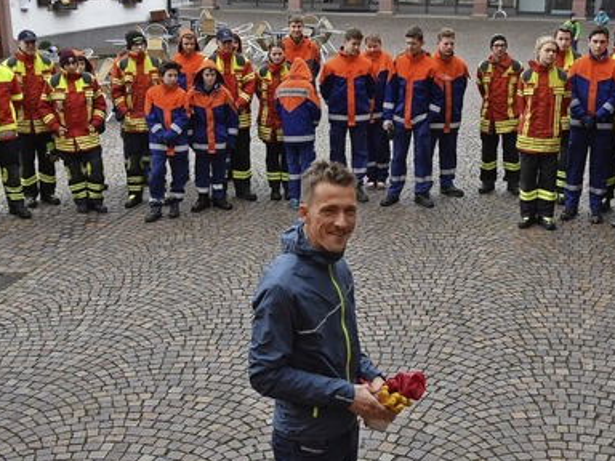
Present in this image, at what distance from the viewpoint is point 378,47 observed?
34.7ft

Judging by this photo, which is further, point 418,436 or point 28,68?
point 28,68

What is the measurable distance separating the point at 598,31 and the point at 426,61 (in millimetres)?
1999

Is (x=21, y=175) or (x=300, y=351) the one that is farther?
(x=21, y=175)

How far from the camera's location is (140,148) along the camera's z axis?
10.8 meters

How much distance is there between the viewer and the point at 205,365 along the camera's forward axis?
6.46 metres

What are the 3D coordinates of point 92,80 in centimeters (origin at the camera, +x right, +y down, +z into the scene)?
(-252, -176, 1039)

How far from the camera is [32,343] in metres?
6.95

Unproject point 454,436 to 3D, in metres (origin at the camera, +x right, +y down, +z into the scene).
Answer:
(0.91, 1.28, 5.36)

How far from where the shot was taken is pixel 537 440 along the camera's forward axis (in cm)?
528

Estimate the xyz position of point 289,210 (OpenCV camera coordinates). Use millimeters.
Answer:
(-219, -242, 10555)

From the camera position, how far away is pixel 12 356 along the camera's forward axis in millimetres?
6724

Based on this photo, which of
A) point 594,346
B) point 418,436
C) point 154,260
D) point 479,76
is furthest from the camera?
point 479,76

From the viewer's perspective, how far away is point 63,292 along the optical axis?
802cm

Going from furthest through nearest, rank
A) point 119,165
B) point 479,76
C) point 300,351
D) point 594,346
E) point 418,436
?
point 119,165 → point 479,76 → point 594,346 → point 418,436 → point 300,351

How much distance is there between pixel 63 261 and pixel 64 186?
3.21 meters

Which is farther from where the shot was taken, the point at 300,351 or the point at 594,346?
the point at 594,346

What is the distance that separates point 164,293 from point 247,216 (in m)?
2.60

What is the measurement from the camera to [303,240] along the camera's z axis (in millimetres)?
3313

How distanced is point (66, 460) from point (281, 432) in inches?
91.7

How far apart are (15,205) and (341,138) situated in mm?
3975

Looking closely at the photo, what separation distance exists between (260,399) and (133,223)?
4.72m

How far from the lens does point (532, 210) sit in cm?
967
